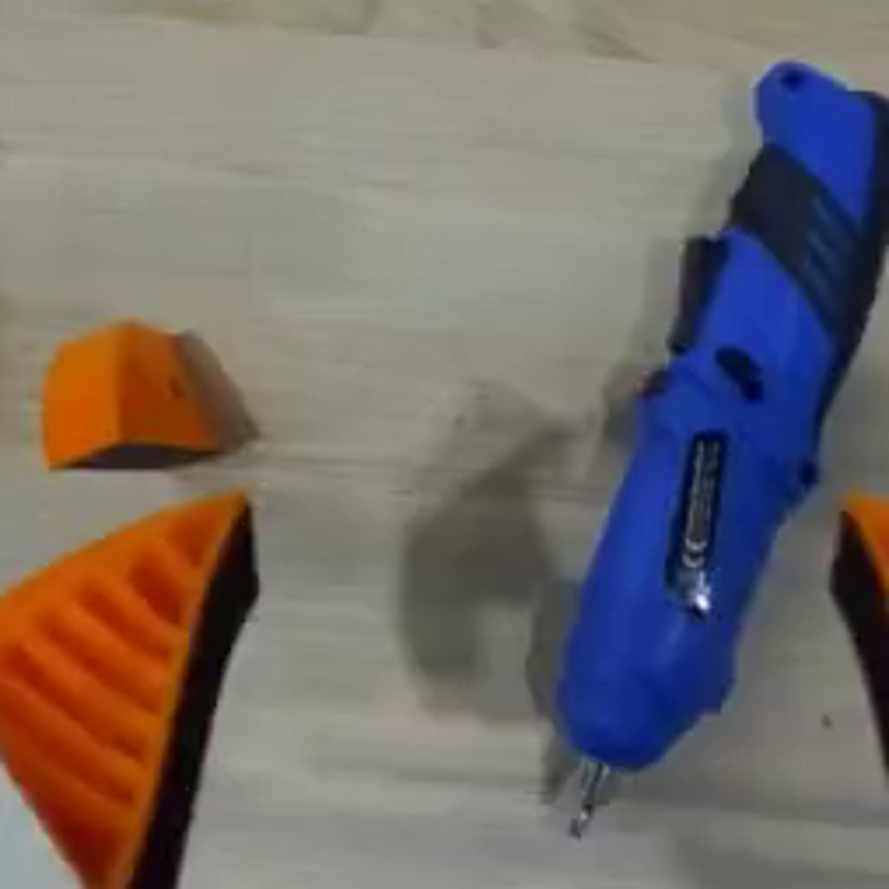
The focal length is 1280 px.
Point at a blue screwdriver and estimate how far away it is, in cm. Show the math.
Location: (782, 278)
Opposite edges: (625, 773), (838, 84)
Apparent span = sqrt((838 - 625)**2 + (773 - 84)**2) = 721 px
Physical span ~ 20.2 cm
Distance from the camera = focal length * physical span / apparent span = 1280 * 20.2 / 721 = 35.9 cm
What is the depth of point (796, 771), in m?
0.390
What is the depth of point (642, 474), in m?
0.358
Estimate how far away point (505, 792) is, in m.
0.393
